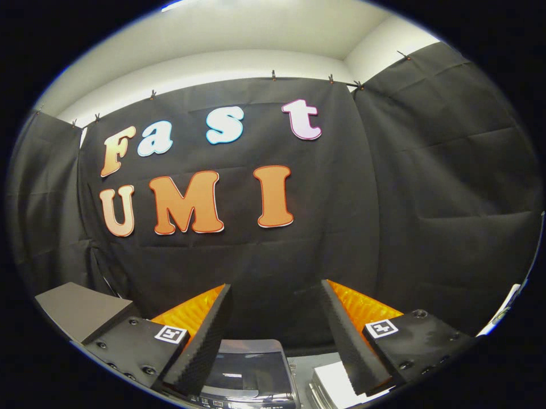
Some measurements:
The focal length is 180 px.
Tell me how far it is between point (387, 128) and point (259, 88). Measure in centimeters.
80.4cm.
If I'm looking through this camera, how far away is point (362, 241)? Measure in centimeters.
91.2cm.
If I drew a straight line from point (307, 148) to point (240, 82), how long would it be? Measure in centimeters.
66.6cm.
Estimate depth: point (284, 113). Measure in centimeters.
90.1cm.
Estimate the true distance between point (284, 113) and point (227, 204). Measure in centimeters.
64.4cm.
